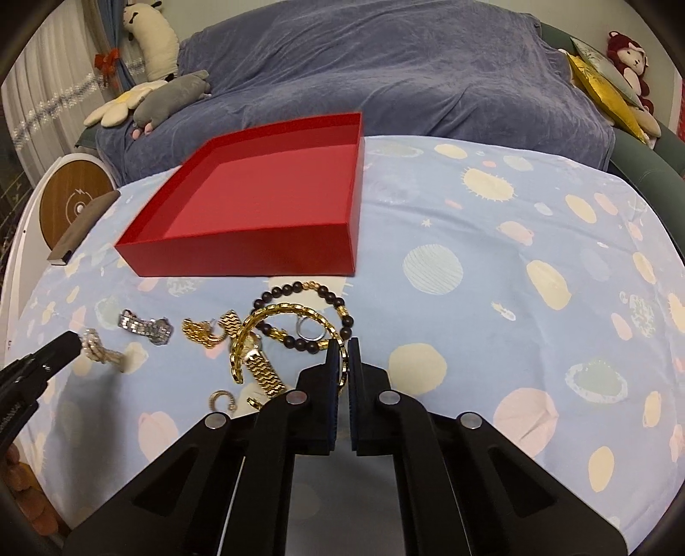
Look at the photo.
how far between the silver watch seen at <146, 327> and the surface at <285, 321>
(in centimeters) Use a full sentence.

A string stretched from the silver watch seen at <146, 327> to the surface at <285, 321> would measure 13.1 centimetres.

Depth check: which is nearer the camera, the surface at <447, 384> or the surface at <501, 300>? Use a full sentence.

The surface at <447, 384> and the surface at <501, 300> differ in depth, and the closer of them is the surface at <447, 384>.

I'd like the distance from the camera to the empty red box seen at <240, 257>. (in centimeters) Use a full sentence.

Measured from the camera, the empty red box seen at <240, 257> is 18.7 centimetres away.

The surface at <429, 337> is how far from the gold watch seen at <259, 368>? (in centimeters) Use a full sentence.

In the real scene, the gold watch seen at <259, 368> and the surface at <429, 337> are separated by 10.9 centimetres, point to point.

Locate a small earring and estimate the distance from the camera (centimeters).

<223, 400>, 14.2 centimetres

